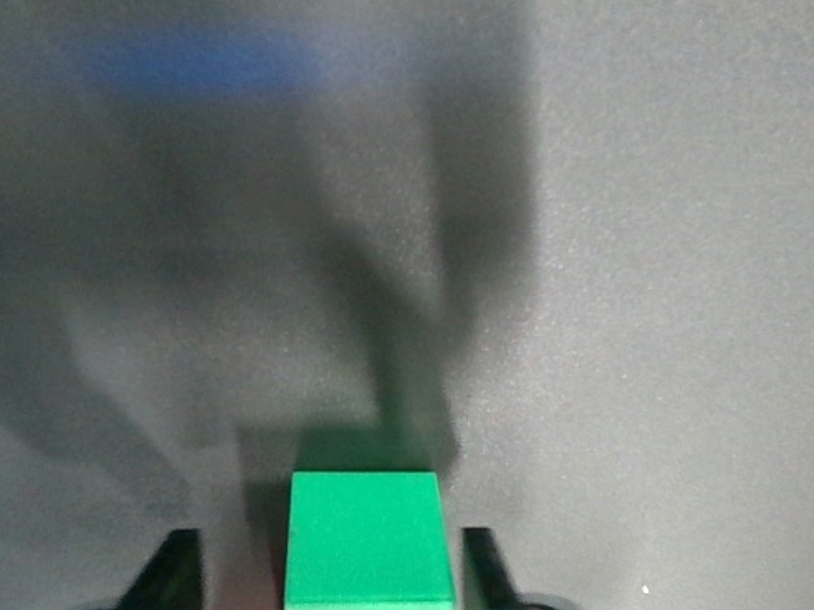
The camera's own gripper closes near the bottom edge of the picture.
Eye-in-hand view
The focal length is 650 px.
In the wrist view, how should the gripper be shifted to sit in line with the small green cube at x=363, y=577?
Right by 0.8 cm / up by 1.6 cm.
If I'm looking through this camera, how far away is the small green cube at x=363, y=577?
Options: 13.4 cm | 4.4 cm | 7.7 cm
13.4 cm
